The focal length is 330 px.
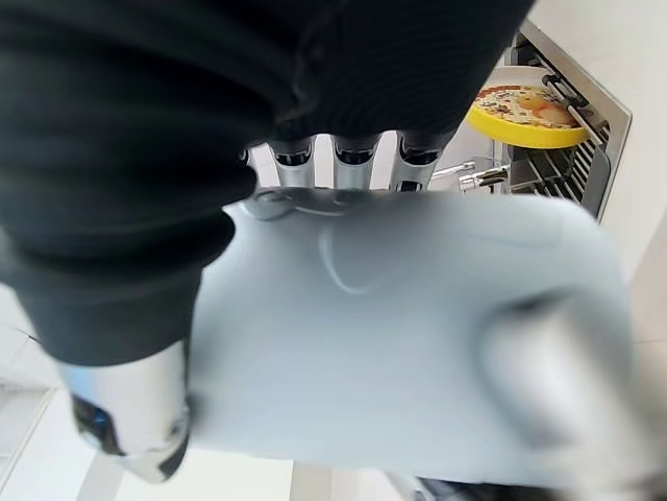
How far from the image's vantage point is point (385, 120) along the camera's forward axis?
84mm

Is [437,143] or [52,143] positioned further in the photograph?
[437,143]

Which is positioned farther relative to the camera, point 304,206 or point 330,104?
point 304,206

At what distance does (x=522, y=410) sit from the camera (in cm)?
8.9

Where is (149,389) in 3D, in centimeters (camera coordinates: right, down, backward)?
(-3.7, 2.7, -7.3)

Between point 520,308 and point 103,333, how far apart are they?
0.10 meters

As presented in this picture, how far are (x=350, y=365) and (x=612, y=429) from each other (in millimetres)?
66

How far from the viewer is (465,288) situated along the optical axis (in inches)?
3.71

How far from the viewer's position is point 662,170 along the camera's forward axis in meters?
0.28

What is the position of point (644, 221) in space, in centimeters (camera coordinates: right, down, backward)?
(31.3, -4.3, -31.2)

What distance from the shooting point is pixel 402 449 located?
0.09 m

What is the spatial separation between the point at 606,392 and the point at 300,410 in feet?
0.26

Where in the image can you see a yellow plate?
(527, 108)

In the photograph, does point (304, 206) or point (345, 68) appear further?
point (304, 206)

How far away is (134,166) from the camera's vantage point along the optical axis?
4.9 cm

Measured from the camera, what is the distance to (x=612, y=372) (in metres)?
0.08

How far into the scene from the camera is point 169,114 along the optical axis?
0.05 m
